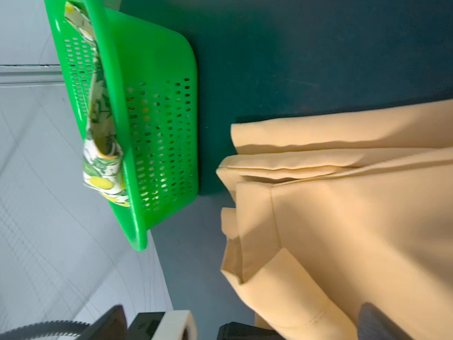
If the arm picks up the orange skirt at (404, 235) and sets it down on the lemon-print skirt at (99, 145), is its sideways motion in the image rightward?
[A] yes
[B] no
B
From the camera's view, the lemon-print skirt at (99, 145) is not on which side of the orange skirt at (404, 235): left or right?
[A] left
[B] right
B
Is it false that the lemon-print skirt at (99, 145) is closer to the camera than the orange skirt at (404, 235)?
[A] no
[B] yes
B
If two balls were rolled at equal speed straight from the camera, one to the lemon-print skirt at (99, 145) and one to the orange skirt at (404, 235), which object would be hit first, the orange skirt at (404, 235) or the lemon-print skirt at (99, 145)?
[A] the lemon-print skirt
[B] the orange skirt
B
